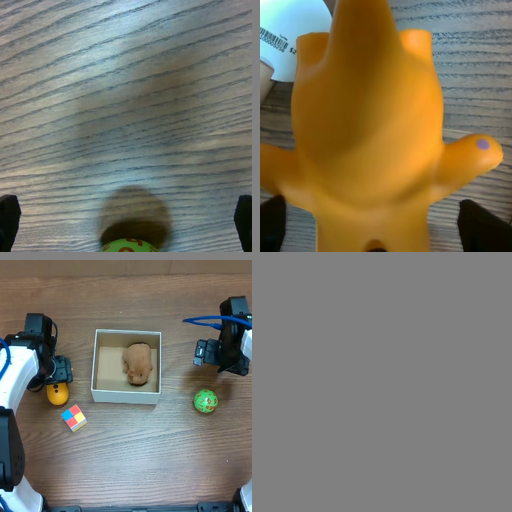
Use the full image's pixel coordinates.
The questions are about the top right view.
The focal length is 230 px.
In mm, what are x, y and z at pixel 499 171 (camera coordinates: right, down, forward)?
(76, 31, 157)

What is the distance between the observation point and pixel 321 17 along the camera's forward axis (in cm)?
11.6

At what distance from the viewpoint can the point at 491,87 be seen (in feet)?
0.460

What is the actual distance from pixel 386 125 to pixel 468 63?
88 millimetres

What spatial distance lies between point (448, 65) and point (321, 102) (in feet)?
0.293

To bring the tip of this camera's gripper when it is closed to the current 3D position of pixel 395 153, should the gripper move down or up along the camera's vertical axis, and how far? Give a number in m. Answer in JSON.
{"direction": "up", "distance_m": 0.025}

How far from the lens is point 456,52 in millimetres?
133

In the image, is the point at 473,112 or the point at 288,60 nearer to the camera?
the point at 288,60

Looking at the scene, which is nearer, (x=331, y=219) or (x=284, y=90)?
(x=331, y=219)

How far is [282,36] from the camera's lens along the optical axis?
11.5 centimetres

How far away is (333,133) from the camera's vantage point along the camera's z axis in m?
0.072

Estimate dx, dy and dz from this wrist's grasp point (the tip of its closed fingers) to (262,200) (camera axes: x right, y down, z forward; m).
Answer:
(-0.078, 0.017, 0.055)

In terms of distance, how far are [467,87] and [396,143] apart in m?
0.085

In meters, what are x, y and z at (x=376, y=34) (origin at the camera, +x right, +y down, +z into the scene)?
(-0.003, -0.026, 0.064)

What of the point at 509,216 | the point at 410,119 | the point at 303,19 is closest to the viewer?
the point at 410,119

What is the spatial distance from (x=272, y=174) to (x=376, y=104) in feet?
0.164

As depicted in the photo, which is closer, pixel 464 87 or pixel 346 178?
pixel 346 178

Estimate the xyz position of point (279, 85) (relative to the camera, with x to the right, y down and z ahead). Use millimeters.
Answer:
(-63, -24, 130)

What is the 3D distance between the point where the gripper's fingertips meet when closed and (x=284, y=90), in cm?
8.5

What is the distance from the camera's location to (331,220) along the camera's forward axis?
0.085m

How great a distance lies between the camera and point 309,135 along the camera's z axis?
75 mm

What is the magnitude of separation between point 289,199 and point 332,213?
18 millimetres

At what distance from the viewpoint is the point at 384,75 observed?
2.64 inches

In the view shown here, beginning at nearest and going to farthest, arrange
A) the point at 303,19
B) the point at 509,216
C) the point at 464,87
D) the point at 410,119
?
the point at 410,119
the point at 303,19
the point at 464,87
the point at 509,216

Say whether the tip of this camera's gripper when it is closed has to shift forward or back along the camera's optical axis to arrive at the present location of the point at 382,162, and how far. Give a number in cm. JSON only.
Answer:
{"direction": "back", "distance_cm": 2.2}

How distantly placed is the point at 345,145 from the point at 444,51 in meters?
0.090

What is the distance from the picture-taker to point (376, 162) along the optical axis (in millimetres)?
73
